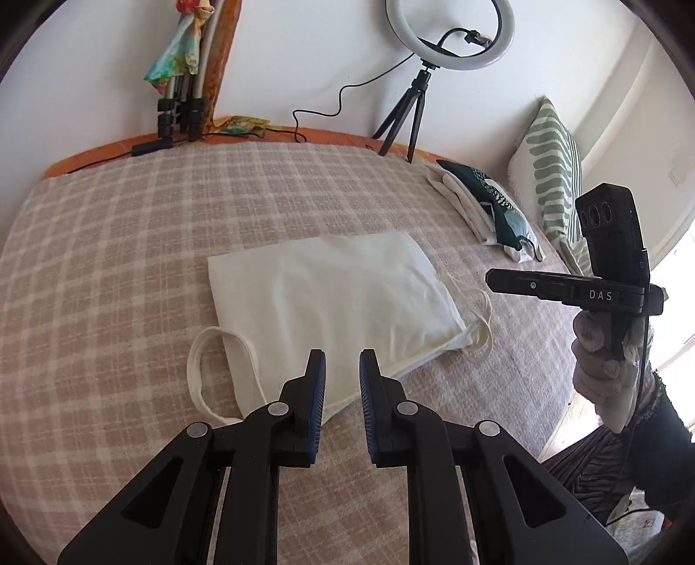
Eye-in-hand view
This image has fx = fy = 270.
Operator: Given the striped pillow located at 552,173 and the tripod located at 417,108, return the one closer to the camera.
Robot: the tripod
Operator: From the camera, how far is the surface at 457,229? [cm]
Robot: around 40.6 cm
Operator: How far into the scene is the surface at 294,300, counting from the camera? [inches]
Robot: around 8.4 in
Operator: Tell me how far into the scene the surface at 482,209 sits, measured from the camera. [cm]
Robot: around 40.0 cm
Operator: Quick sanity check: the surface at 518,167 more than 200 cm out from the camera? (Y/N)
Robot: N
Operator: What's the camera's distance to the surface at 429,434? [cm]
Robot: around 6.4 cm
